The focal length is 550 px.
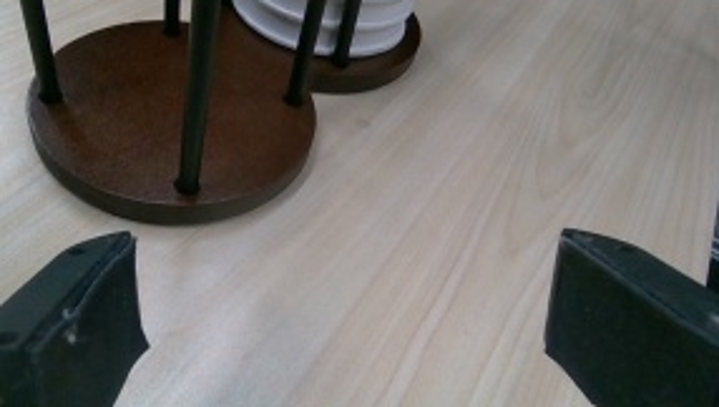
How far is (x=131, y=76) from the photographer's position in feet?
0.675

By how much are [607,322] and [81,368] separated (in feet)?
0.247

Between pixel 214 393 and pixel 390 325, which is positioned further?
pixel 390 325

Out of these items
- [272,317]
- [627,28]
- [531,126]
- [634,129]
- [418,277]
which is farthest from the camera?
[627,28]

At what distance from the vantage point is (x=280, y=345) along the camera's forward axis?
6.44 inches

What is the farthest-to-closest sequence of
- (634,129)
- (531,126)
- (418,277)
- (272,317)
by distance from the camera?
(634,129) → (531,126) → (418,277) → (272,317)

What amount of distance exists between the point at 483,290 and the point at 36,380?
16.3 cm

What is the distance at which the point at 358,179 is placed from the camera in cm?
22.0

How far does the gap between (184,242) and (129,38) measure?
3.93 inches

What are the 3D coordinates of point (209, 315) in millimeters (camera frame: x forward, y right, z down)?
(163, -46, 35)

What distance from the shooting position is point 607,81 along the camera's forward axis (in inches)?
12.90

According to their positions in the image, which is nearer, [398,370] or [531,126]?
[398,370]

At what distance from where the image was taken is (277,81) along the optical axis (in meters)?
0.227

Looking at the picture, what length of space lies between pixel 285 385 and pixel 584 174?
17.7cm

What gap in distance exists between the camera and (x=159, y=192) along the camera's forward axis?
0.173 m

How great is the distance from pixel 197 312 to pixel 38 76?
10.0 centimetres

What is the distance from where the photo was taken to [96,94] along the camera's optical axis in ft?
0.638

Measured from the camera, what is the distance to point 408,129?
24.9 centimetres

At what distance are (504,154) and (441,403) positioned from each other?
0.419 ft

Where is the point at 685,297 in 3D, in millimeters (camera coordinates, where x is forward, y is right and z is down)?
(72, 40, 12)

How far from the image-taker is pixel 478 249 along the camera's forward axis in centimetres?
21.3

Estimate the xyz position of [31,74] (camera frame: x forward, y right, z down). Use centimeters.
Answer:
(20.7, -13.2, -5.2)

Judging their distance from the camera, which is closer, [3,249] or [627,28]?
[3,249]
